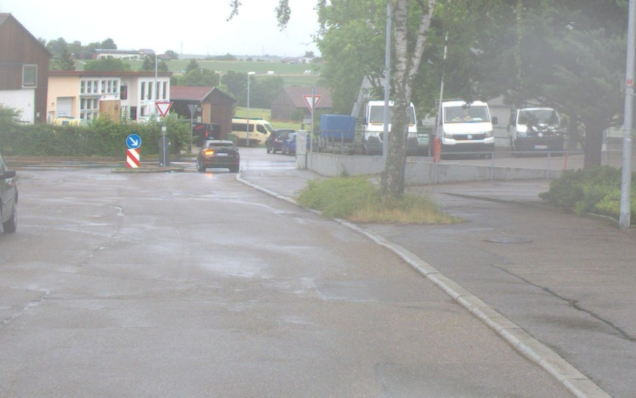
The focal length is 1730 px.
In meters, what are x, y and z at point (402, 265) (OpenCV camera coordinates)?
(1.07, 0.85, 22.05)

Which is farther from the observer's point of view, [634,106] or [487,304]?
[634,106]

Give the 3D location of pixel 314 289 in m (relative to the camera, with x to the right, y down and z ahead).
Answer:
(-0.04, 0.96, 18.60)

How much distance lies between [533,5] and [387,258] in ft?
40.8

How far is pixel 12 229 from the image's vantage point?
2557 centimetres

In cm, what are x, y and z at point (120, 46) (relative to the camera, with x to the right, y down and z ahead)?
(-800, -611, 7017)

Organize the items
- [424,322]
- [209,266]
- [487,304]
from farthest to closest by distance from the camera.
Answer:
[209,266], [487,304], [424,322]

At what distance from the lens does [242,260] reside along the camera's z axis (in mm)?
22335

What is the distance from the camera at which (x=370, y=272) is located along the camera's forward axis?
2121 cm

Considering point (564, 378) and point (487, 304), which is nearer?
point (564, 378)

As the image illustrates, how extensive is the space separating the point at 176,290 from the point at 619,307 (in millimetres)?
4847

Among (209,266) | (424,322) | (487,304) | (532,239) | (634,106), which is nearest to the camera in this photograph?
(424,322)

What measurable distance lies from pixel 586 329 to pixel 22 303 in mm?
5619

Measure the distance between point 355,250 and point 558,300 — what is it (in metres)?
8.28

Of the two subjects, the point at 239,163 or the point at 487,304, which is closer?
the point at 487,304

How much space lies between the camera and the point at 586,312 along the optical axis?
610 inches

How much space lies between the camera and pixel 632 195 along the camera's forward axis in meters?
29.1

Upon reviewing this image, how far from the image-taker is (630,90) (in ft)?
105

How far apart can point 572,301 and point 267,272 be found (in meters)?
5.35

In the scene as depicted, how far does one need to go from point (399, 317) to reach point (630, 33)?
1840 cm

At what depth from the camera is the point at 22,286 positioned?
724 inches

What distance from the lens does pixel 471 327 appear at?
14967 mm

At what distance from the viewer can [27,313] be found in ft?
51.2
